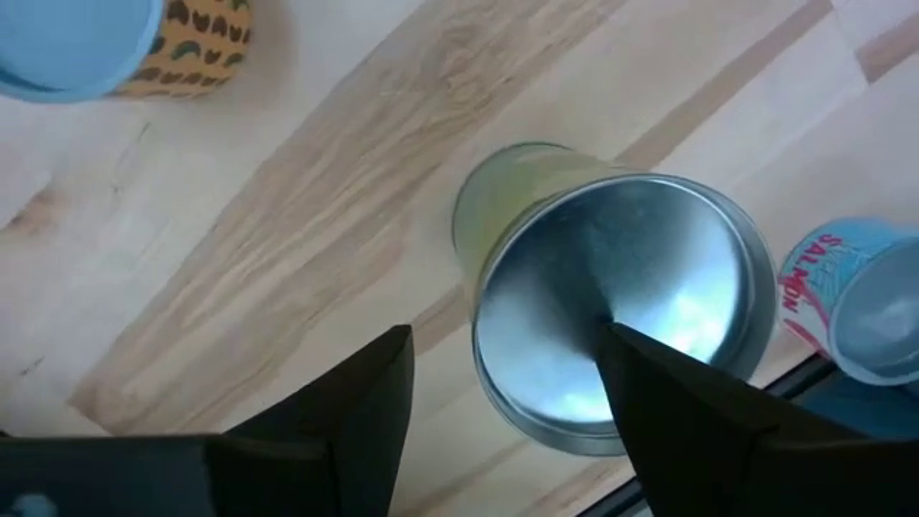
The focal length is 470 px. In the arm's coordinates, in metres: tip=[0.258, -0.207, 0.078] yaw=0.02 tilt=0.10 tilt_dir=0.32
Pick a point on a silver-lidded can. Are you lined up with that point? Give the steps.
Silver-lidded can: pixel (618, 310)
Going straight down, the gripper lands at: (504, 337)
Gap right in the image ≈ 0.027 m
Gap up in the image ≈ 0.006 m
Image right, in the arm's axes = (cos(yaw), sin(yaw)) = (cos(0.02), sin(0.02)) = (1.000, 0.020)
Image up, in the arm's axes = (-sin(yaw), cos(yaw)) = (-0.020, 1.000)
Move = gap right * image right + gap up * image up = 0.027 * (1.000, 0.020) + 0.006 * (-0.020, 1.000) = (0.027, 0.007) m
Target = tip + move = (0.258, -0.207) + (0.027, 0.007) = (0.285, -0.200) m
Length of the move = sqrt(0.027^2 + 0.007^2) = 0.028 m
Lined up (within 0.02 m)? 0.028 >= 0.02, so no
